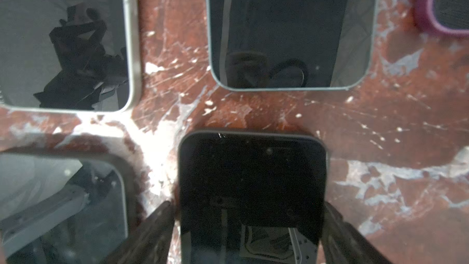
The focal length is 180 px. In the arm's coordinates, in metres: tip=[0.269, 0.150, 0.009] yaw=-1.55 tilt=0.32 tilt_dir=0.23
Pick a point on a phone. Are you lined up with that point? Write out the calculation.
Phone: at (253, 177)
Where the gripper would land: (240, 209)
Gap right in the image ≈ 0.006 m
Gap up in the image ≈ 0.020 m
Image right, in the arm's axes = (cos(yaw), sin(yaw)) = (cos(-1.55), sin(-1.55)) = (0.021, -1.000)
Image up, in the arm's axes = (-sin(yaw), cos(yaw)) = (1.000, 0.021)
Move = gap right × image right + gap up × image up = 0.006 × (0.021, -1.000) + 0.020 × (1.000, 0.021) = (0.020, -0.006) m
New position = tip + move = (0.269, 0.150) + (0.020, -0.006) = (0.289, 0.144) m
Distance to move = √(0.020² + (-0.006)²) = 0.021 m
Lined up (within 0.02 m)? 0.021 ≥ 0.02, so no
